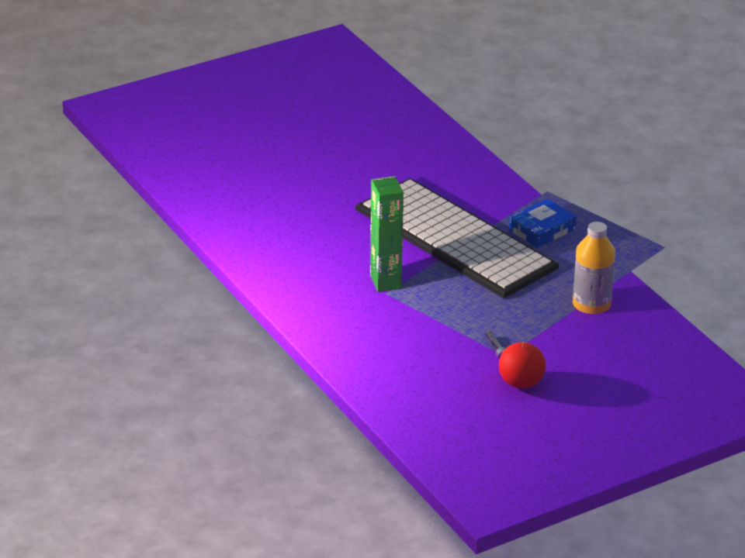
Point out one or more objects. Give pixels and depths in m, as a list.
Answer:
- keyboard [467, 242]: 4.375 m
- bolt [494, 343]: 4.145 m

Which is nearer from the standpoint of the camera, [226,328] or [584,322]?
[584,322]

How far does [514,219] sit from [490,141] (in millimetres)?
1814

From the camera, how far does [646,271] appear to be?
5.771 meters

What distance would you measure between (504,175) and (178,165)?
576 mm

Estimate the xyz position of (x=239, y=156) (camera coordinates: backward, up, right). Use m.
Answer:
(-4.620, 0.217, -0.236)

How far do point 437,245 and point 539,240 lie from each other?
175 mm

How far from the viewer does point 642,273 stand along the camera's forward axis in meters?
5.763

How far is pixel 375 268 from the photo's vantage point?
14.026 ft

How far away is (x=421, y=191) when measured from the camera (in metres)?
4.504

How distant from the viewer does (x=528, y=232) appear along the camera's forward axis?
14.417ft

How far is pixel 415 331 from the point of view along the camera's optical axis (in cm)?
419.4

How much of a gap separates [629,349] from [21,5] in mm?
3006

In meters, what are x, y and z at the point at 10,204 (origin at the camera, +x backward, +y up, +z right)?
(-5.963, 0.170, -0.830)

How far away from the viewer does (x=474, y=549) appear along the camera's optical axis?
378.7 centimetres

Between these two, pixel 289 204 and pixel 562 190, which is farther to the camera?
pixel 562 190

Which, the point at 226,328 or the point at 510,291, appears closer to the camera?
the point at 510,291

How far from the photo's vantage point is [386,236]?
4222 mm
